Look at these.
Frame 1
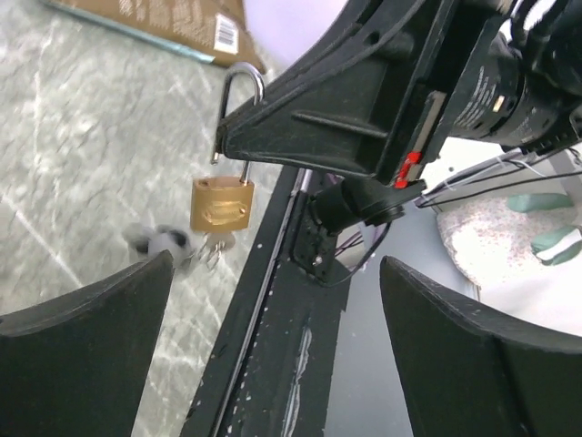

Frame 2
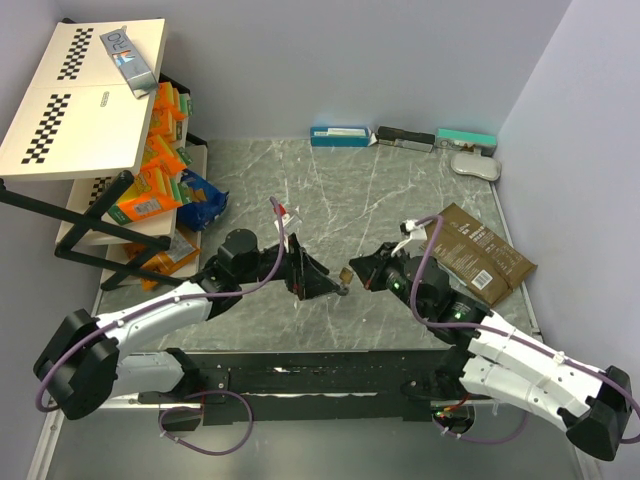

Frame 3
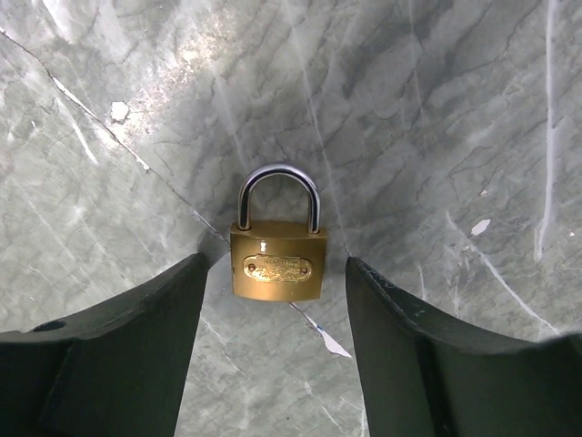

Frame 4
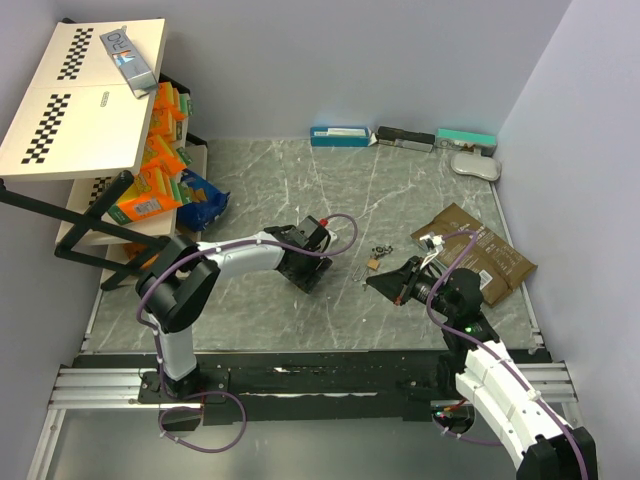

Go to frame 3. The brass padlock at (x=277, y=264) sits 5 inches from the camera.
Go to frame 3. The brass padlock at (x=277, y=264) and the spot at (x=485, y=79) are 4 inches apart.
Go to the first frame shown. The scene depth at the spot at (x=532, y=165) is 26 inches.
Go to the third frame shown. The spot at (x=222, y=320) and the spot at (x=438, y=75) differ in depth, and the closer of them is the spot at (x=438, y=75).
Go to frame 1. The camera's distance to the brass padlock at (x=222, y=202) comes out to 7 inches.
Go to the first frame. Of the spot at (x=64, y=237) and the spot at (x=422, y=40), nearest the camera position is the spot at (x=422, y=40).
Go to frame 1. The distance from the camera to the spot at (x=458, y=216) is 31 inches.
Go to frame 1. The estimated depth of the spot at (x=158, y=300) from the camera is 5 inches.
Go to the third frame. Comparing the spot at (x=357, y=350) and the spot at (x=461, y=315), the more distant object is the spot at (x=461, y=315).
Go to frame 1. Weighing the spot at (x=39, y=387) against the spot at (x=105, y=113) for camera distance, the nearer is the spot at (x=39, y=387).
